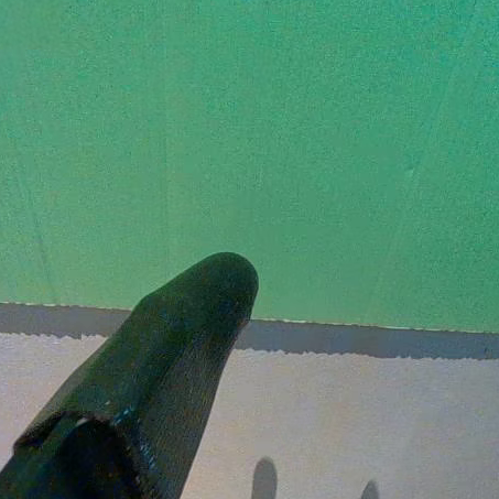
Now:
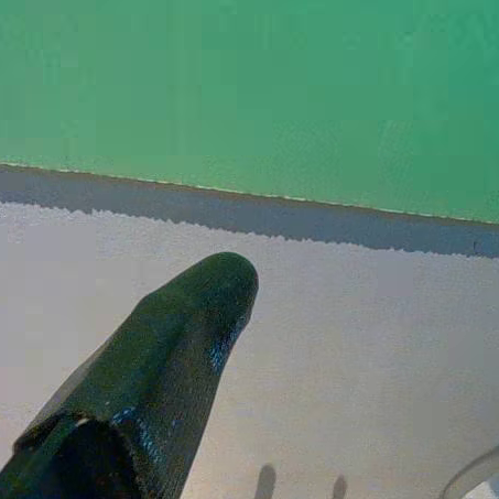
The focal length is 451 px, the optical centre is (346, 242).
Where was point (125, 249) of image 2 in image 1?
hidden
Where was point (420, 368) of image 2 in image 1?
[433, 462]
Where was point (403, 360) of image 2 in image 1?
[415, 456]
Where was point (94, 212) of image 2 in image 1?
[83, 336]
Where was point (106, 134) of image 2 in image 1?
[93, 273]
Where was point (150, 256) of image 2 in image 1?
hidden
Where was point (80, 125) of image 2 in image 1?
[66, 265]
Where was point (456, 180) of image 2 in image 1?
[465, 297]
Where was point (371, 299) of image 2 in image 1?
[379, 402]
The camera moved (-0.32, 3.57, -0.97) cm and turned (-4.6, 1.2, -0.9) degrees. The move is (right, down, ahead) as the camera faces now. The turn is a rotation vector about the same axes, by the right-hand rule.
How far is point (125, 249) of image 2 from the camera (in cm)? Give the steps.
Same point in image 1: hidden, so can't triangulate
Depth: about 21.2 cm
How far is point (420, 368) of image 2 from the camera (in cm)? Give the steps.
Same point in image 1: (433, 462)
Lens distortion: small
Corrected for the turn = (433, 462) rotated by (4.6, -1.2, 0.9) degrees = (417, 419)
Shift in y = 419 - 368 = 51 px
Pixels from centre = 419 - 242 = 177 px
Depth = (focal length * move down - pixels from centre * move ahead) / shift = (451 * 3.57 - 177 * (-0.97)) / 51 = (1610.07 - (-171.69)) / 51 = 1781.76 / 51 = 34.9 cm
